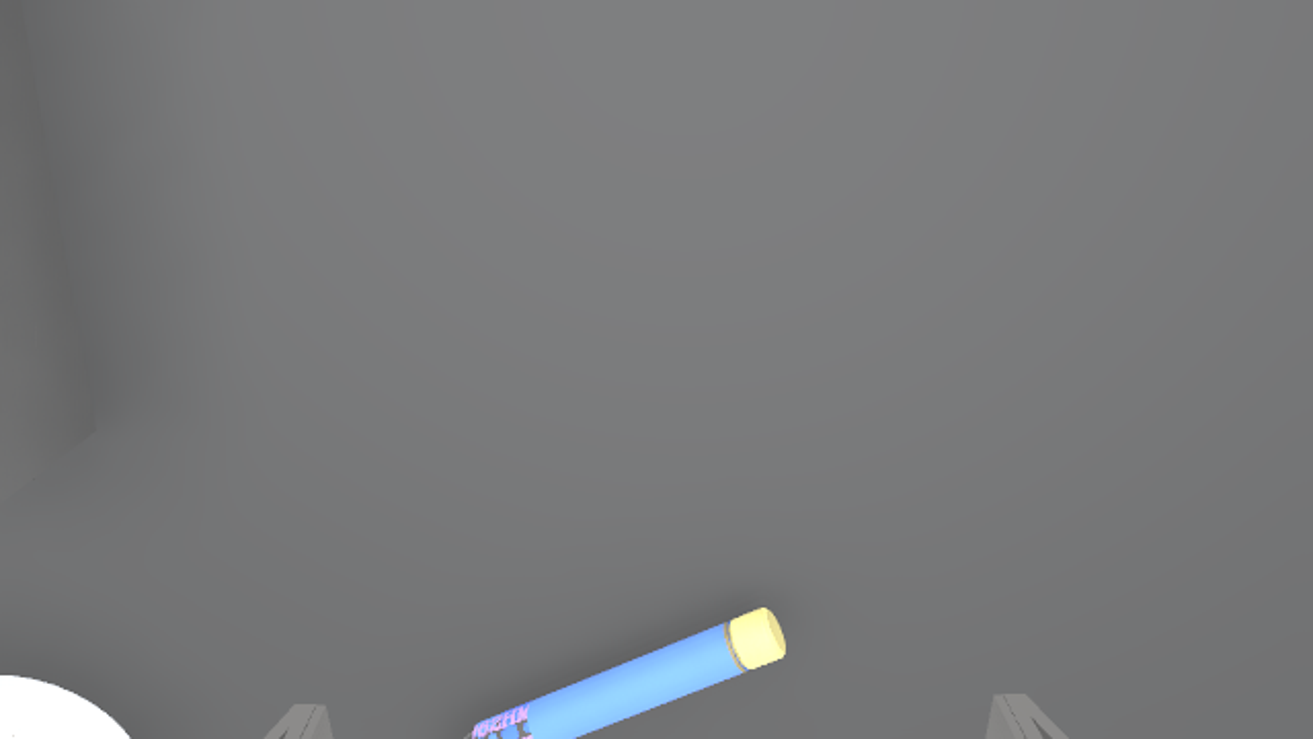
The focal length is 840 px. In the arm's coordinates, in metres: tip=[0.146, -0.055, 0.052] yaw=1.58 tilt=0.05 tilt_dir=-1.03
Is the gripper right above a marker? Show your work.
Marker: at (643, 682)
Going straight down, the gripper lands at: (670, 465)
Offset right in the picture: about -0.008 m
Offset up in the picture: about -0.057 m
Picture right, in the arm's axes = (cos(yaw), sin(yaw)) = (cos(1.58), sin(1.58)) = (-0.009, 1.000)
Picture up, in the arm's axes = (-sin(yaw), cos(yaw)) = (-1.000, -0.009)
Move = offset right * picture right + offset up * picture up = -0.008 * (-0.009, 1.000) + (-0.057) * (-1.000, -0.009) = (0.057, -0.007) m
Goal = tip + move = (0.146, -0.055) + (0.057, -0.007) = (0.203, -0.062) m
Distance to move = sqrt(0.057^2 + (-0.007)^2) = 0.057 m
Lined up (within 0.02 m)? 0.057 >= 0.02, so no
